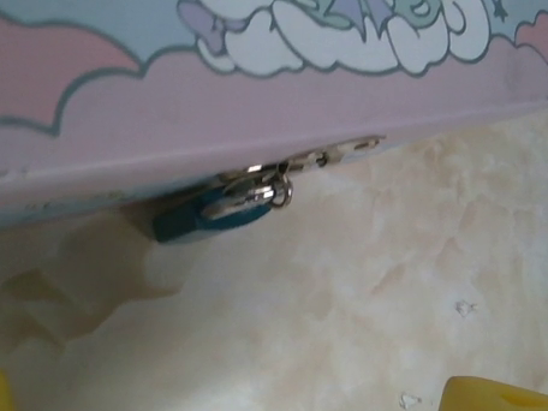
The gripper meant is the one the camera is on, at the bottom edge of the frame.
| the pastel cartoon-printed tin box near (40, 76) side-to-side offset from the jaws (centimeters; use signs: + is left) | +2 |
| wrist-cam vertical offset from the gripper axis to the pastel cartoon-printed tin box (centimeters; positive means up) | +6 |
